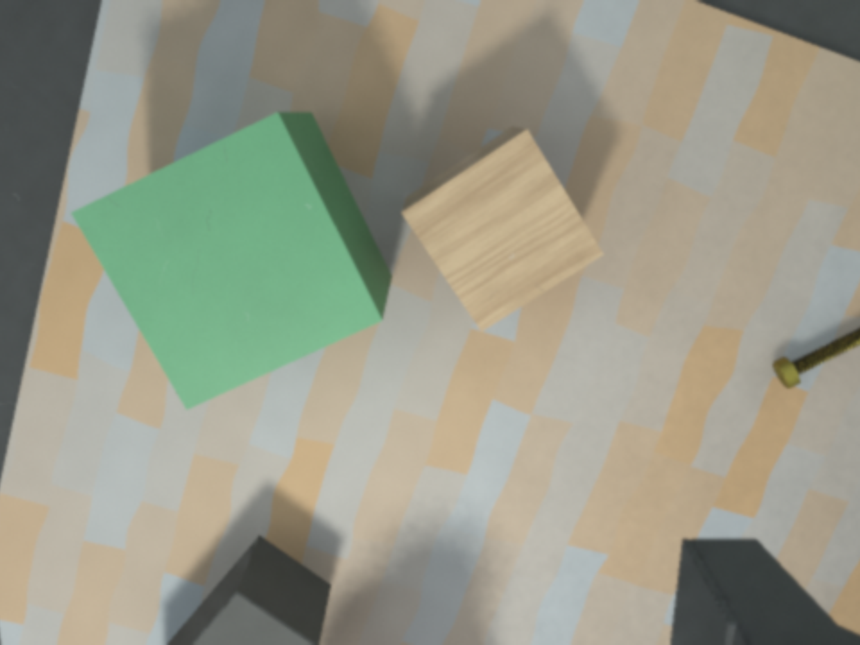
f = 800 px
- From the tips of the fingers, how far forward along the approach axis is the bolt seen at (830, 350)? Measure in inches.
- 5.8 in
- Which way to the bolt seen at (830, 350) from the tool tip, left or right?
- right
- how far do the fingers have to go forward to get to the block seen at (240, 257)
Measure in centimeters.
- 10.2 cm
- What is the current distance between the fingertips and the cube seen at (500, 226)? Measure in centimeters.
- 12.3 cm
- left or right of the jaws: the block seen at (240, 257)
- left
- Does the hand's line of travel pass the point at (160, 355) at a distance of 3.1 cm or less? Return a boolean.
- false
